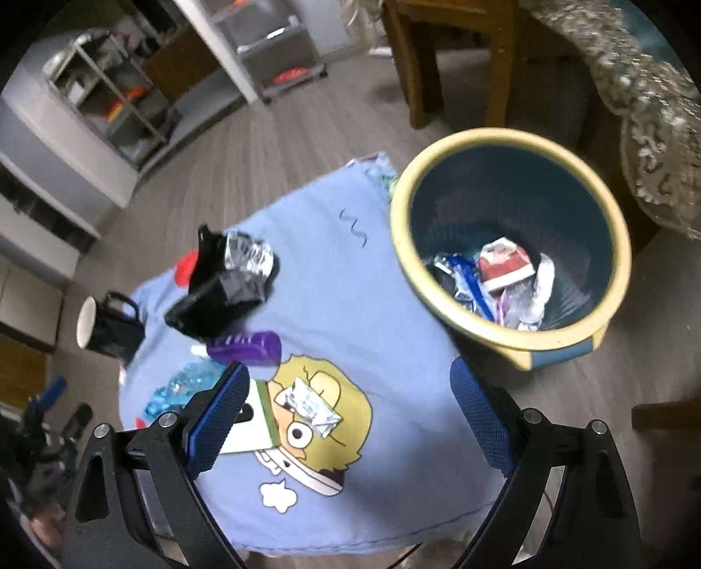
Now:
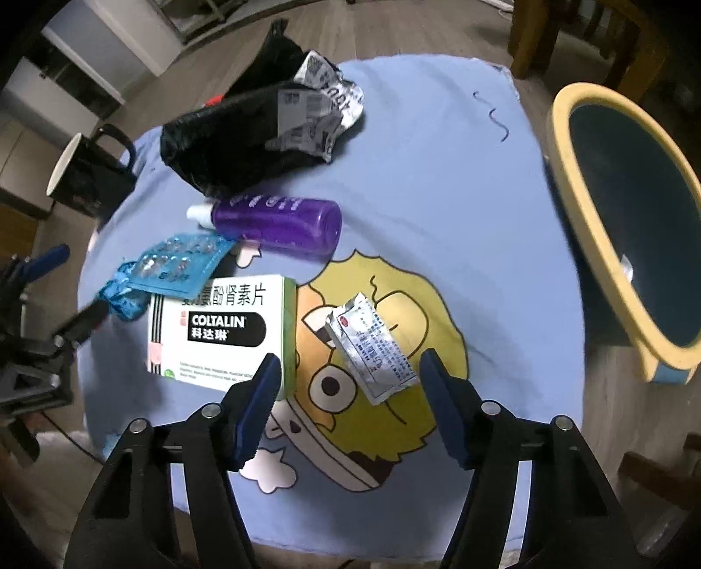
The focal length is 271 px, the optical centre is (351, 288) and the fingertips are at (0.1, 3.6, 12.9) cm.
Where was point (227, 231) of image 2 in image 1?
[218, 359]
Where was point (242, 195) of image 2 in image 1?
[220, 337]
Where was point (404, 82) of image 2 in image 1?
[296, 221]
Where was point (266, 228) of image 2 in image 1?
[239, 353]
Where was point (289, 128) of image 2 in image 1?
[233, 292]
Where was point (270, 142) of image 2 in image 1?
[226, 302]
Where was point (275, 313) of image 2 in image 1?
[257, 400]
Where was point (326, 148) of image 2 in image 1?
[260, 292]
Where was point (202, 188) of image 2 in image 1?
[196, 339]
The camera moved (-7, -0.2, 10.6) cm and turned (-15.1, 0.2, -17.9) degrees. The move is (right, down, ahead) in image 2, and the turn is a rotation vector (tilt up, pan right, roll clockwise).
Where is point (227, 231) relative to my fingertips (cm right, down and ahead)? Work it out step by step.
Match in image 1: (218, 359)
Lens distortion: too large to triangulate
Estimated depth ≈ 16.6 cm
Right of the camera ≈ -8.3 cm
Down from the camera ≈ -3.9 cm
From the fingertips = (right, down, depth) − fingertips = (-8.3, -3.9, 16.6) − (0.1, 3.6, 12.9) = (-8.4, -7.5, 3.7) cm
Would closing now pinch that exact spot? no
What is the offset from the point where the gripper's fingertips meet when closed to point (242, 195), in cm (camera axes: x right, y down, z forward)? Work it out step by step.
Match in image 1: (220, 337)
Lens distortion: too large to triangulate
Estimated depth ≈ 16.1 cm
Right of the camera ≈ -7.2 cm
Down from the camera ≈ -6.2 cm
From the fingertips = (right, down, depth) − fingertips = (-7.2, -6.2, 16.1) − (0.1, 3.6, 12.9) = (-7.3, -9.8, 3.2) cm
Would closing now pinch that exact spot? no
